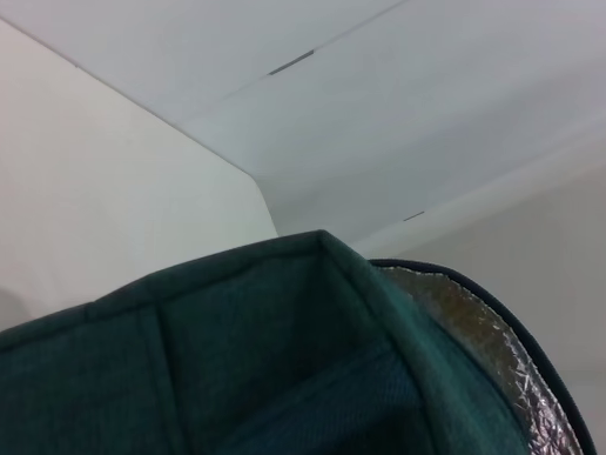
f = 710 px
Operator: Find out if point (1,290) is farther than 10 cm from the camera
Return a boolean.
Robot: true
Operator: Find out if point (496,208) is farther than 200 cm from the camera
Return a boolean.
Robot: false
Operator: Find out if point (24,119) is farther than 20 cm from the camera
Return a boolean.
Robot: true
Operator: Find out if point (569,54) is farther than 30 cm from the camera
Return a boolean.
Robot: true
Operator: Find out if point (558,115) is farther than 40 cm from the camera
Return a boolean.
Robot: true
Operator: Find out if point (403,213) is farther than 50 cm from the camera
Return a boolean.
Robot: true
